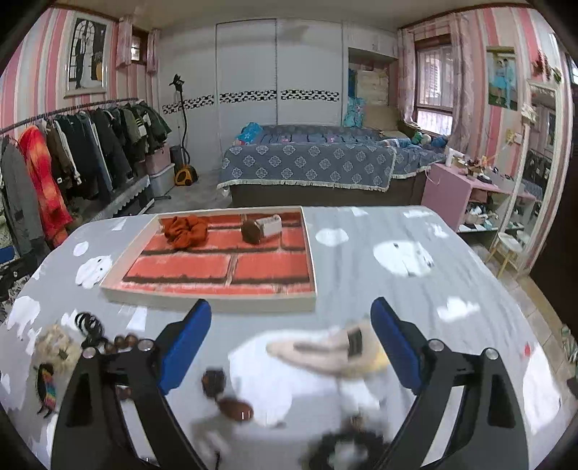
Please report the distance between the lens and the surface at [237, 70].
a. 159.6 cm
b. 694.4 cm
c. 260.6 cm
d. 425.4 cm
c
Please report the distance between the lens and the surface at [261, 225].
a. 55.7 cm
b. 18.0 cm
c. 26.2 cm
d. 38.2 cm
d
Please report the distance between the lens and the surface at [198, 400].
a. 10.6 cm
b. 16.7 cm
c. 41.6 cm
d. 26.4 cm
b
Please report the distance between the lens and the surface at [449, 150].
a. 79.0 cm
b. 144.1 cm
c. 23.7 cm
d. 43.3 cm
b
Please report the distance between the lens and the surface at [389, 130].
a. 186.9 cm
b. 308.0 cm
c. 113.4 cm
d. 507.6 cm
b
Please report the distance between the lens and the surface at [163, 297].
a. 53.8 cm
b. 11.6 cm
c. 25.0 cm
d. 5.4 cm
c
